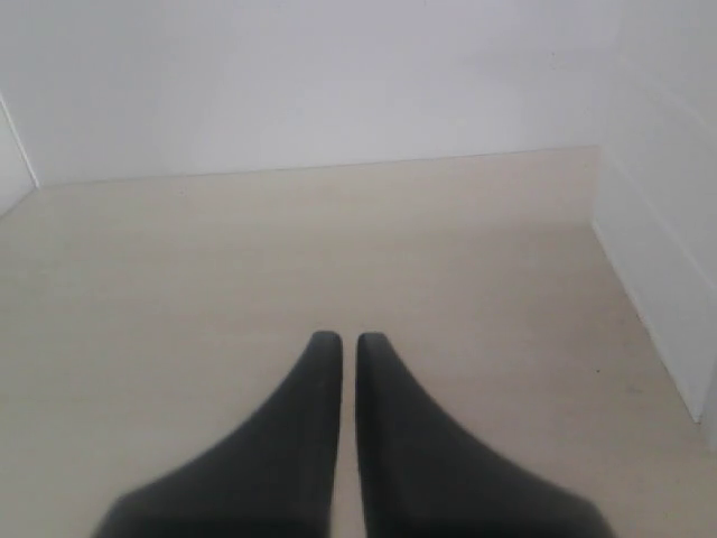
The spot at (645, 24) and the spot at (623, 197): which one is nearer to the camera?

spot at (645, 24)

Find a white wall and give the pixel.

(337, 79)

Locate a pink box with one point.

no pink box in view

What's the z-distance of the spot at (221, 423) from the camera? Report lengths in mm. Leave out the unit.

356

